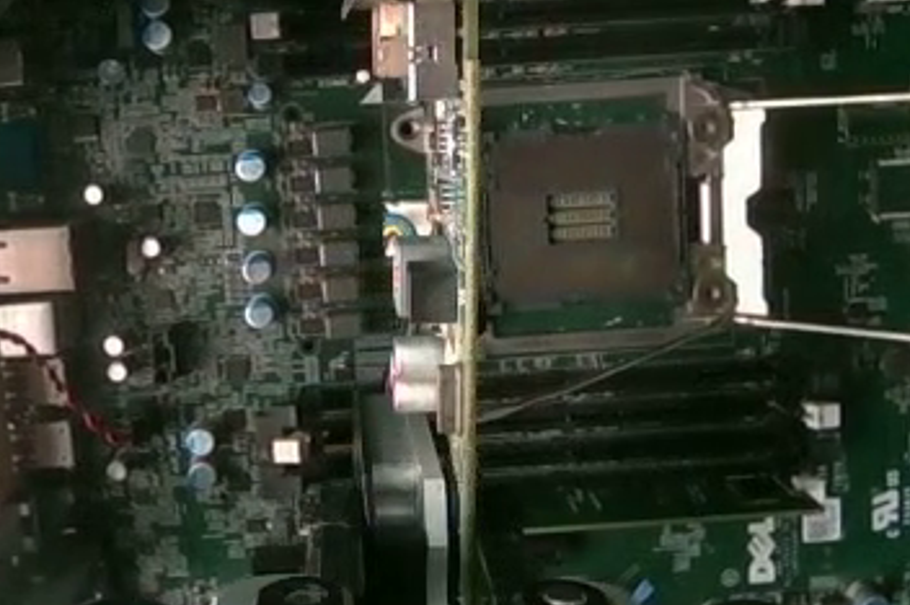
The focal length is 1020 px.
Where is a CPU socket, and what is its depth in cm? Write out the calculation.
Pixel: (585, 205)
Edge pixels: (602, 81), (611, 344)
Apparent span = sqrt((611 - 602)**2 + (344 - 81)**2) = 263 px
Real span ~ 7.5 cm
Depth = focal length * real span / apparent span = 1020 * 7.5 / 263 = 29.1 cm
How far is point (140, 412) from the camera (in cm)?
28.8
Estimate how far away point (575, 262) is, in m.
0.290
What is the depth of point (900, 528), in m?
0.299
